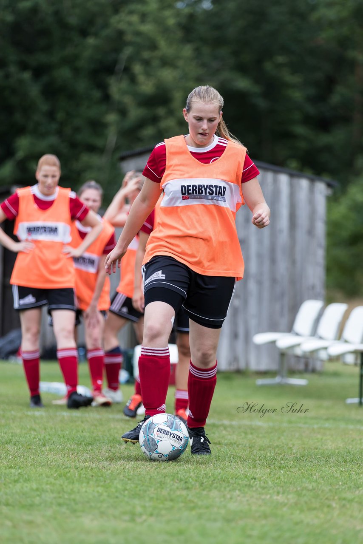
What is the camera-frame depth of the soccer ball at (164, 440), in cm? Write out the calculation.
Edges: (139, 437), (188, 437)
Physical span across the line of sight ≈ 25.3 cm
Span in the image = 188 − 139 = 49 px
Focal length ≈ 1510 px
Distance from the camera = focal length × physical span / span in the image = 1510 × 25.3 / 49 = 779.7 cm
